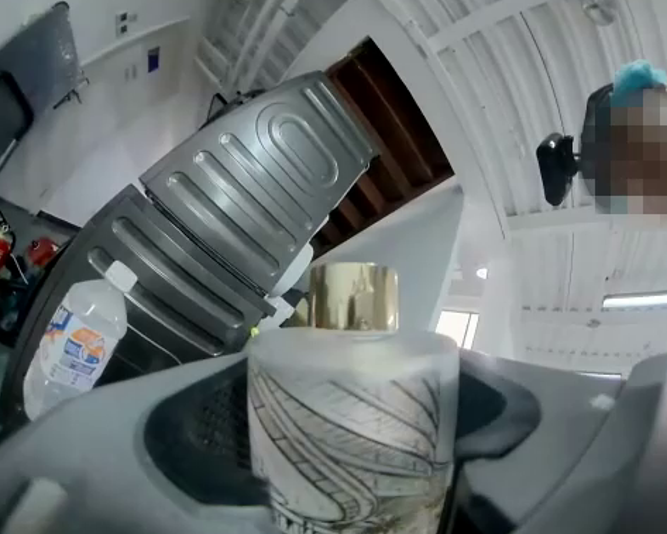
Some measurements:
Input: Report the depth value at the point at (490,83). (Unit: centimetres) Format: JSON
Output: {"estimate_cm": 92.5}
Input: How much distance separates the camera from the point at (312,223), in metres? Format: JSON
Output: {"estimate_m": 0.714}
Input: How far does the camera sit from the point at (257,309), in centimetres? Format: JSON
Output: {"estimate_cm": 60.5}
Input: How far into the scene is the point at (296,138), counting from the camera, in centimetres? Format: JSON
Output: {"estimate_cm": 66.0}
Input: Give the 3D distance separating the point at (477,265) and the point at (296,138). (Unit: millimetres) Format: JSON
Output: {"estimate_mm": 2348}
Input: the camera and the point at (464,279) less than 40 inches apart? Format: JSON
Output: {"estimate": false}
